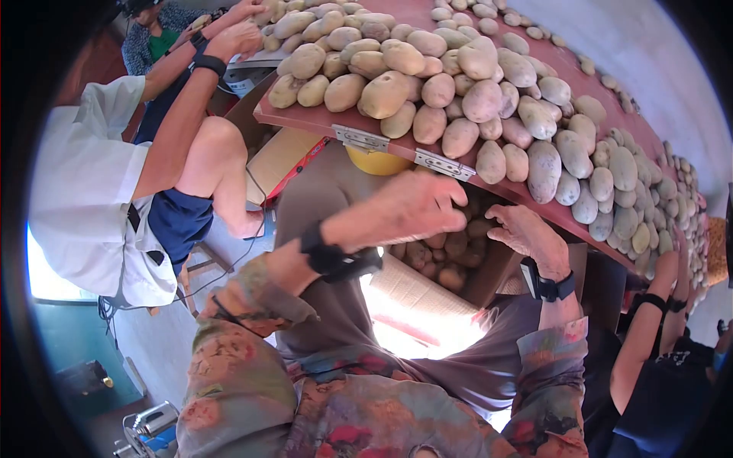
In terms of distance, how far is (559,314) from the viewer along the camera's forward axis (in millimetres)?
243

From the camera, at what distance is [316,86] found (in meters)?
0.338

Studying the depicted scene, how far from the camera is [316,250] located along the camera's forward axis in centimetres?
20.5

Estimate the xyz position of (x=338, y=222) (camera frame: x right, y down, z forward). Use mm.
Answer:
(-43, -12, 205)

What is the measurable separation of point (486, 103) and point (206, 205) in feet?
1.660

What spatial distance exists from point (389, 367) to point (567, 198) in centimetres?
41.1

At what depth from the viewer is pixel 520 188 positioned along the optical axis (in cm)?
36.3

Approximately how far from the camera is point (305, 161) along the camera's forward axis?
0.758 m

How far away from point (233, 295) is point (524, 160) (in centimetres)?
44.6

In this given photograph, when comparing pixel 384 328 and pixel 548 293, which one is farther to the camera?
pixel 384 328

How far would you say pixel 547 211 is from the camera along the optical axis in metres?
0.373

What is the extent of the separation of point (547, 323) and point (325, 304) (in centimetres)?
31.8

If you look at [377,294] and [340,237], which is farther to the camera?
[377,294]

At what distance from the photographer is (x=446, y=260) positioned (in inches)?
26.74

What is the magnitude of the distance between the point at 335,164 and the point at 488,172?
652mm

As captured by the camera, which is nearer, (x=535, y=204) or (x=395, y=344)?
(x=535, y=204)

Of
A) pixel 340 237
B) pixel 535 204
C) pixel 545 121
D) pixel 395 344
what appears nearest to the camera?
pixel 340 237

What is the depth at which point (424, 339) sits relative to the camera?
707 millimetres

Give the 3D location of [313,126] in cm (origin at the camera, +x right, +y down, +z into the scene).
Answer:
(-13.3, -19.8, 37.7)

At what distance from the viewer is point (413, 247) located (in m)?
0.623

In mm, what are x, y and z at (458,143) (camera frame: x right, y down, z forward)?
(110, -142, 328)

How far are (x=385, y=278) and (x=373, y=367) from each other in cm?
23.3

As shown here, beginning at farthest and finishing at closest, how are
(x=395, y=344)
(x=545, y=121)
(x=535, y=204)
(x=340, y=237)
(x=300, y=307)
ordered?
1. (x=395, y=344)
2. (x=535, y=204)
3. (x=545, y=121)
4. (x=300, y=307)
5. (x=340, y=237)
